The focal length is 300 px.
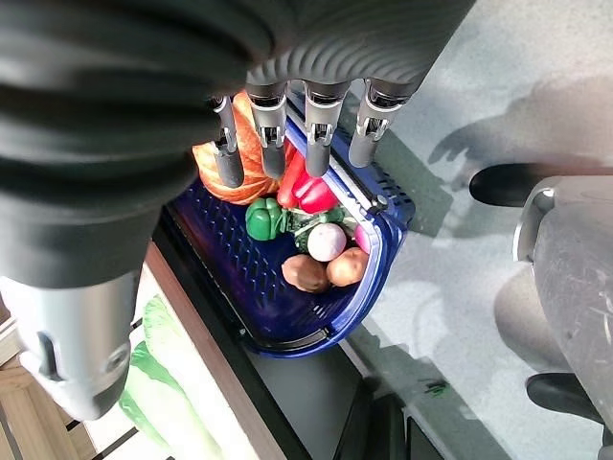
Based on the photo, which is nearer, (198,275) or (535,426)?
(198,275)

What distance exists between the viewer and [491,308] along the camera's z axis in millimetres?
604

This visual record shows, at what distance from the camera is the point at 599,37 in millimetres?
425

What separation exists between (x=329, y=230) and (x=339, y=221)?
0.084 feet

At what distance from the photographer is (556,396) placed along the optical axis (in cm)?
53.6

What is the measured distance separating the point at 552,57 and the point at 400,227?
421mm

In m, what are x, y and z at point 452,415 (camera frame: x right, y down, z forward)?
(0.366, 0.385, 0.701)

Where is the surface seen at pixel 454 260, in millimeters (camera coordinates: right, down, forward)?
(328, 28, 618)

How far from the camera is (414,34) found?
0.080m

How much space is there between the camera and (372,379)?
0.781 meters

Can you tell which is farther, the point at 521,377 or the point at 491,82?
the point at 521,377

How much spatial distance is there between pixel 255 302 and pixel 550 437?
25.32 inches

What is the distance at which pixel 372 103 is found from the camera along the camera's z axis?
0.145 metres

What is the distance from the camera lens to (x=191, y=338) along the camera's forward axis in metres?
0.402

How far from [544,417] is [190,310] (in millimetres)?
702

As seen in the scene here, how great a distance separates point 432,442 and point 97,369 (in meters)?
0.866

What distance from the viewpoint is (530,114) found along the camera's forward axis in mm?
494

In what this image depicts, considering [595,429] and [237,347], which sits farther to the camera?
[595,429]

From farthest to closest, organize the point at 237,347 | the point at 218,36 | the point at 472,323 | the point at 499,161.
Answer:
the point at 472,323 > the point at 499,161 > the point at 237,347 > the point at 218,36

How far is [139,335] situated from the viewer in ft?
1.818

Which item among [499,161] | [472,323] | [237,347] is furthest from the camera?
[472,323]

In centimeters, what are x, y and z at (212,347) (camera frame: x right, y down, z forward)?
(-10.8, 13.7, 41.5)

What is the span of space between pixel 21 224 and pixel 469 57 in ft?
2.185
